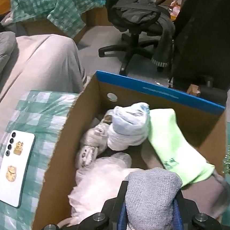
The cardboard box @ (160, 90) from the grey knit cloth @ (149, 198), distance (centimeters)? Round it. Answer: 19
Estimate the distance from the camera to the grey knit cloth @ (149, 198). I need it in centimeters. Round it. Answer: 8
Please tell me the depth of the cardboard box @ (160, 90) as seen from the camera. I need it in centimeters. Round it. Answer: 25
Is the spot at (172, 9) further back in the scene than the spot at (148, 225)? Reply YES or NO. Answer: YES
I'm trying to figure out if the spot at (33, 224) or the spot at (138, 41) is closer to the camera. Which? Answer: spot at (33, 224)
Need depth of the spot at (65, 215) from the camera. I need it in centimeters. Round it. Answer: 22
For this image, determine the depth of the spot at (39, 23). I need it in centimeters. Round it. Answer: 133
